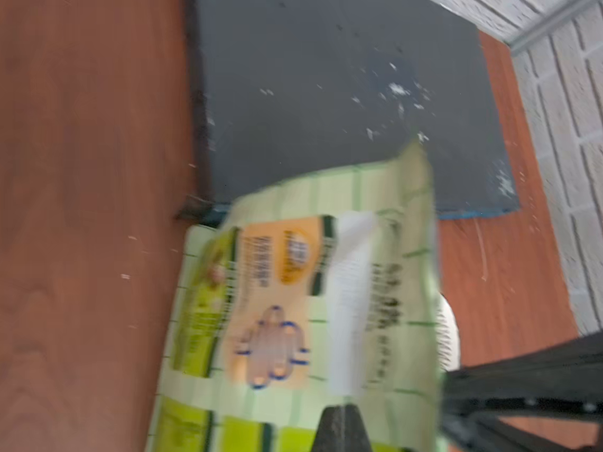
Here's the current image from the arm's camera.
What depth does the camera see the spot at (x=465, y=138) at in cm? No need to be exact. 43 centimeters
Along the viewing direction, how far away is the spot at (x=109, y=300) in cm? No need to be exact. 26 centimeters
Which is farther out, the spot at (x=221, y=162) or the spot at (x=561, y=382)? the spot at (x=221, y=162)
What distance separates the spot at (x=123, y=27) from the camera in cm? No need to be exact. 30 centimeters
